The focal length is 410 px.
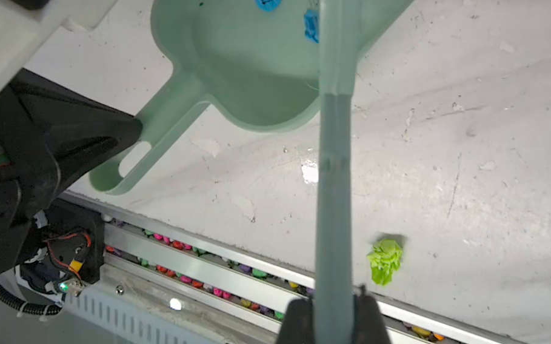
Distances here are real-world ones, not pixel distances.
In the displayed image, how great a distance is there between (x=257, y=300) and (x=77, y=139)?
0.21 meters

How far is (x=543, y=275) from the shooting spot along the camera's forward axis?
0.26 m

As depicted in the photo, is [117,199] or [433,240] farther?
[117,199]

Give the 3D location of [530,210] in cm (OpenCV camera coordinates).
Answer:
(16.5, 2.3, 25.3)

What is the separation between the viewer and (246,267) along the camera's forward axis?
15.35 inches

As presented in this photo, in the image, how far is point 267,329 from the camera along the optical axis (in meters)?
0.39

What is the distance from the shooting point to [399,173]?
28.9 cm

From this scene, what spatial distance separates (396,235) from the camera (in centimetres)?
30.4

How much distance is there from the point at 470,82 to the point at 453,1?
2.00 inches

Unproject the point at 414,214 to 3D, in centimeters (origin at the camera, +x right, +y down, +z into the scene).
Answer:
(10.0, 2.7, 29.3)

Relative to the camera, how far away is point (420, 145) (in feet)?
0.91

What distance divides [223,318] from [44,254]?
0.22 meters

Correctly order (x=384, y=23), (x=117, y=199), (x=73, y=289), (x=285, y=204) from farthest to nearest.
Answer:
(x=73, y=289) → (x=117, y=199) → (x=285, y=204) → (x=384, y=23)

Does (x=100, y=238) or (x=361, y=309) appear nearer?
(x=361, y=309)

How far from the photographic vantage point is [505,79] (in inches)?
9.32

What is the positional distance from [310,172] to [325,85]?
23.0cm

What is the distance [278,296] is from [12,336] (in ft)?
1.28

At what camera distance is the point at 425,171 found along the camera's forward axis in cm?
27.9

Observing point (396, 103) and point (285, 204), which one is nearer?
point (396, 103)

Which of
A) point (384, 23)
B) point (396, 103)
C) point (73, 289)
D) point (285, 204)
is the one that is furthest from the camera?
point (73, 289)

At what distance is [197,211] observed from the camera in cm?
39.1

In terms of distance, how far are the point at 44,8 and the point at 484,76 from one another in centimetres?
23.5

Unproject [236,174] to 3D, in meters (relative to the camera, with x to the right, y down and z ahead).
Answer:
(-0.031, -0.001, 0.359)
